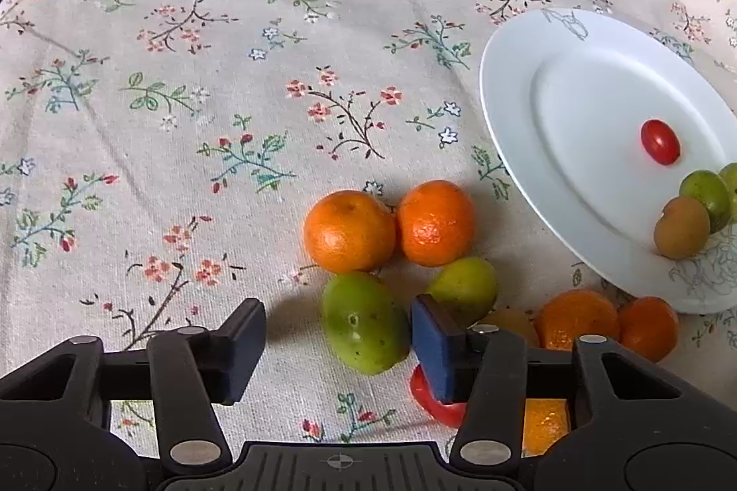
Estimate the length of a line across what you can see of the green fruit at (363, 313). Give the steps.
Physical size ~ 3.5 cm
Opposite edges: (359, 272), (371, 375)
Size in pixels = sqrt((371 - 359)**2 + (375 - 272)**2) = 104 px
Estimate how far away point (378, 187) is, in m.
0.208
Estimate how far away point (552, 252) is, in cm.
19.9
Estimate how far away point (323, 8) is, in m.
0.267
